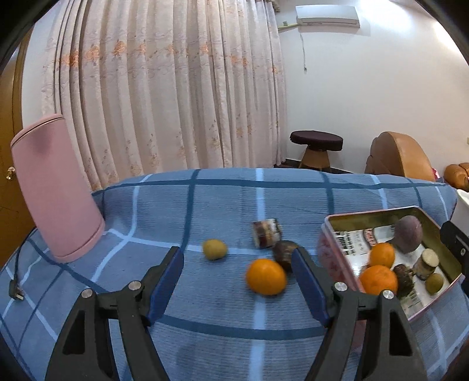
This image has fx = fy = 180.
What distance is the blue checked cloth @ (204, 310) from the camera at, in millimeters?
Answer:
151 millimeters from the camera.
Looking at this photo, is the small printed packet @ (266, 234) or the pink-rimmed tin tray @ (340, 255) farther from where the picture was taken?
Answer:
That would be the small printed packet.
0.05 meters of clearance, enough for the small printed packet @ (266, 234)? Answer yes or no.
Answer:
yes
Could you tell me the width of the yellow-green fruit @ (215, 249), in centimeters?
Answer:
About 3 centimeters.
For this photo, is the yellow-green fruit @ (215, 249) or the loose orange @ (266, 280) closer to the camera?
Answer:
The loose orange sits closer.
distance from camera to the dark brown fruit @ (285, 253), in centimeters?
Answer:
Somewhere near 17 centimeters.
